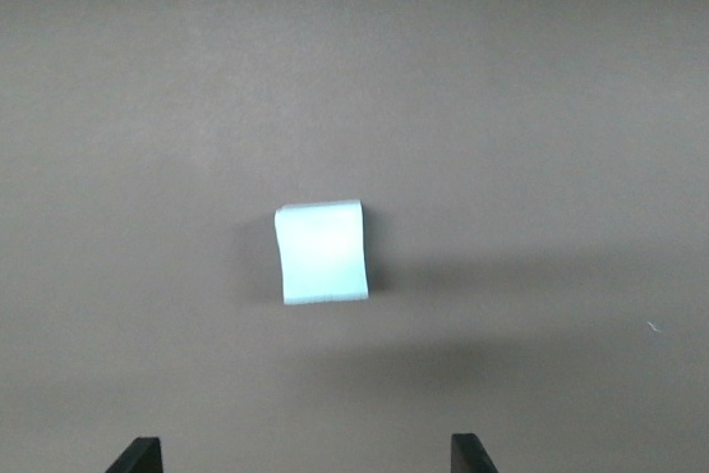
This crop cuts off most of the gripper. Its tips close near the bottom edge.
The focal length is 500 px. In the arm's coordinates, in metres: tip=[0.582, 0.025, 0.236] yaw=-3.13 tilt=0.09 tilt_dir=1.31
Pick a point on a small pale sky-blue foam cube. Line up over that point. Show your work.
Small pale sky-blue foam cube: pixel (320, 237)
Spot straight below the gripper: (334, 309)
Offset right in the picture ≈ -0.006 m
Offset up in the picture ≈ 0.061 m
Picture right, in the arm's axes = (cos(yaw), sin(yaw)) = (cos(-3.13), sin(-3.13)) = (-1.000, -0.012)
Picture up, in the arm's axes = (-sin(yaw), cos(yaw)) = (0.012, -1.000)
Move = offset right · picture right + offset up · picture up = -0.006 · (-1.000, -0.012) + 0.061 · (0.012, -1.000) = (0.007, -0.061) m
New position = tip + move = (0.582, 0.025) + (0.007, -0.061) = (0.589, -0.036) m
Distance to move = √(0.007² + (-0.061)²) = 0.061 m
Lined up before moving (within 0.02 m)? 0.061 ≥ 0.02, so no
